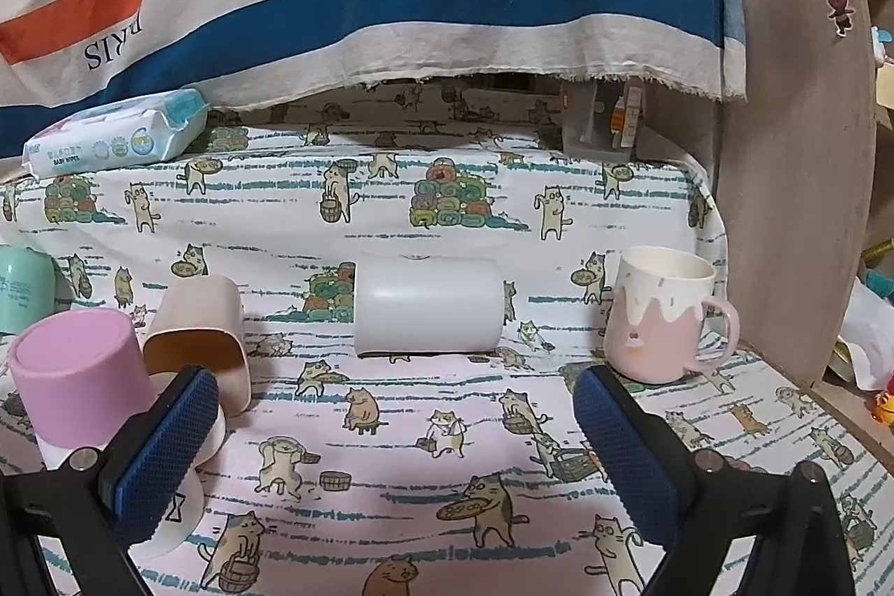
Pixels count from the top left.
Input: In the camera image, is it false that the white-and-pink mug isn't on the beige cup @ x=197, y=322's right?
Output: yes
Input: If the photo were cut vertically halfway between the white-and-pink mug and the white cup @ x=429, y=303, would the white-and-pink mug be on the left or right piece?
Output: right
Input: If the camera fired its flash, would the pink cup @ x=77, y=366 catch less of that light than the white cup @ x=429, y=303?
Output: no
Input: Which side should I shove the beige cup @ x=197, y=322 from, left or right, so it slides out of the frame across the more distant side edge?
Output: left
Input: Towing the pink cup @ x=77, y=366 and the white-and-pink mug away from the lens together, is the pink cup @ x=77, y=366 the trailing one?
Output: yes
